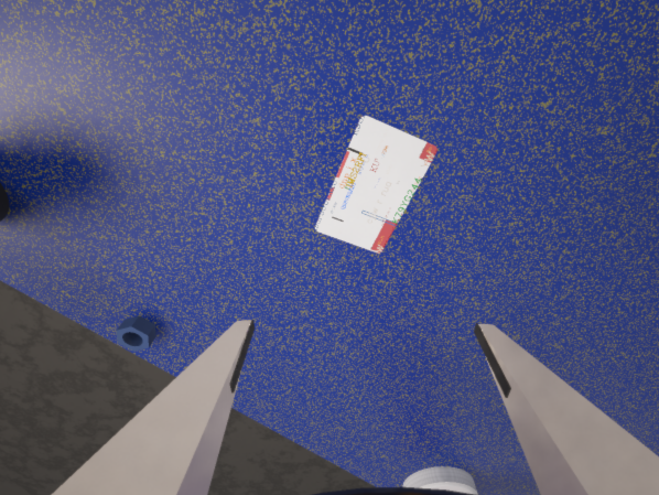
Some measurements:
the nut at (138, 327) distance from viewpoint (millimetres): 282
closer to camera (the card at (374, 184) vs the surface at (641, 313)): card at (374, 184)
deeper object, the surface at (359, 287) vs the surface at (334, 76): surface at (359, 287)
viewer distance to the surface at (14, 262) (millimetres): 266
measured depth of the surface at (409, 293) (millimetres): 273
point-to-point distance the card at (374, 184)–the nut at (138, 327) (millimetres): 226
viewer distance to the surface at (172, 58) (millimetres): 193
